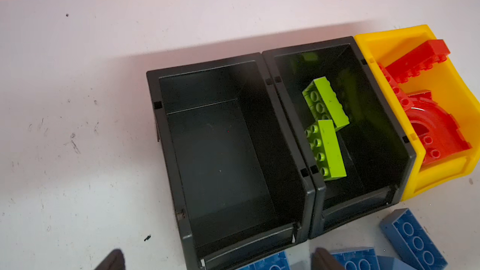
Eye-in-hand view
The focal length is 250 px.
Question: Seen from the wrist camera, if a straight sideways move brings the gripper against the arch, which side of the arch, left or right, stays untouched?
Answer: Right

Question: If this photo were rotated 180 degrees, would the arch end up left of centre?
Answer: Yes

